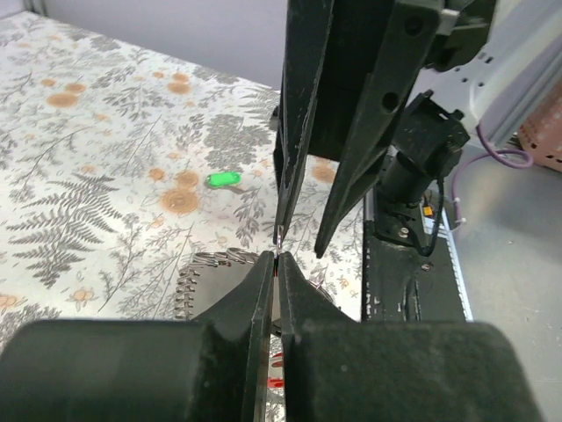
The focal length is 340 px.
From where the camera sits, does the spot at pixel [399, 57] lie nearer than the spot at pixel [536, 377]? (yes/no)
yes
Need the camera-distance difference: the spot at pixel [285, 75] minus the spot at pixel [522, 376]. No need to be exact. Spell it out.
thirteen centimetres
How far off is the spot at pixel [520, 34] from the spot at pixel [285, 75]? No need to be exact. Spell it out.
thirty-four centimetres
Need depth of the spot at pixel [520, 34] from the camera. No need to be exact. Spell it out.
thirty-six centimetres
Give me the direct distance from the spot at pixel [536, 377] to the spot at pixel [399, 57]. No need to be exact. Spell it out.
thirty-eight centimetres
